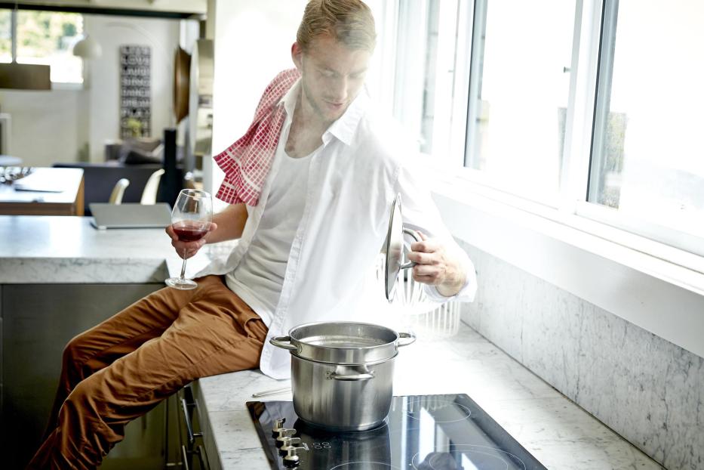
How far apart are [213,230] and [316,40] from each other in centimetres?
57

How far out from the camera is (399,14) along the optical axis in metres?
3.36

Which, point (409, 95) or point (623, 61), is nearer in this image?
point (623, 61)

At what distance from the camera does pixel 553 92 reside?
2.11m

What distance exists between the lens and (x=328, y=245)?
6.00 feet

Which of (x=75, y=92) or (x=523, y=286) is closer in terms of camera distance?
(x=523, y=286)

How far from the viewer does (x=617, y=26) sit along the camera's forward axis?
1.75 metres

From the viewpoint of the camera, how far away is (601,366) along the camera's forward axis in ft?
5.54

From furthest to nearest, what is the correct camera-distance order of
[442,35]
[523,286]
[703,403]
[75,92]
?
[75,92] > [442,35] > [523,286] > [703,403]

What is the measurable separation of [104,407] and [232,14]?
204cm

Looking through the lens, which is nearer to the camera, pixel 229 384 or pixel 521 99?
pixel 229 384

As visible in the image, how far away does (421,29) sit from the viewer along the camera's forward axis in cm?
316

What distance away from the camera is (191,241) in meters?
1.89

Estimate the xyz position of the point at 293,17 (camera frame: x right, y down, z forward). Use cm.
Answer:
(-25, -94, 333)

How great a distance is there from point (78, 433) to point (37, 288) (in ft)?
3.15

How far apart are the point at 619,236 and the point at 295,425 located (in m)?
0.81

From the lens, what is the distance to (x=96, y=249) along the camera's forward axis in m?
2.64

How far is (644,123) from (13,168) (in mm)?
5648

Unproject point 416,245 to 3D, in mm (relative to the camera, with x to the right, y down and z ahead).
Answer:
(132, 21, 1566)

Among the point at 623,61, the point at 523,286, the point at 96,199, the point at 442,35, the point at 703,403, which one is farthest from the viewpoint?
the point at 96,199

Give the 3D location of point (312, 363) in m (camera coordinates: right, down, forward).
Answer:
(-0.07, 0.24, 1.42)

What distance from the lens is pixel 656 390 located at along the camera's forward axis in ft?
4.93

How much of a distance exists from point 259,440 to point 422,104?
81.0 inches
